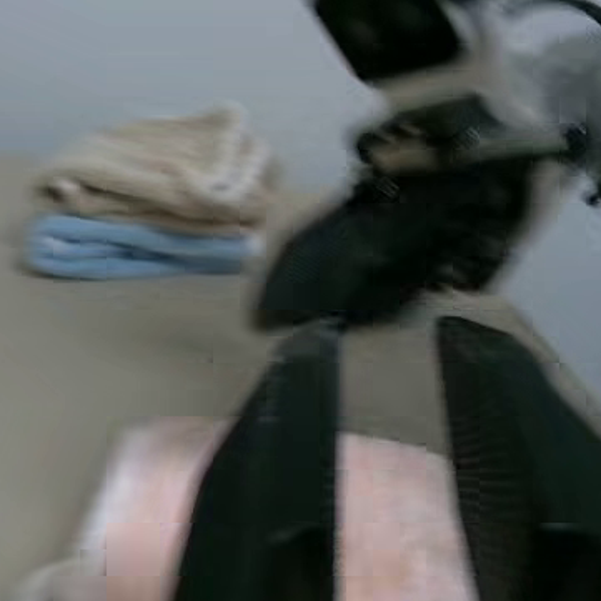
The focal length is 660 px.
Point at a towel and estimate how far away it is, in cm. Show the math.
Location: (65, 245)
Endpoints: (26, 242), (241, 266)
Apparent size = sqrt((241 - 26)^2 + (266 - 242)^2) = 216 px
Actual size: about 13.6 cm
Distance from the camera = focal length * actual size / apparent size = 660 * 13.6 / 216 = 41.6 cm
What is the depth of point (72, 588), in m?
0.204
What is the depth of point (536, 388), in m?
0.077
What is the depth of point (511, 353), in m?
0.083
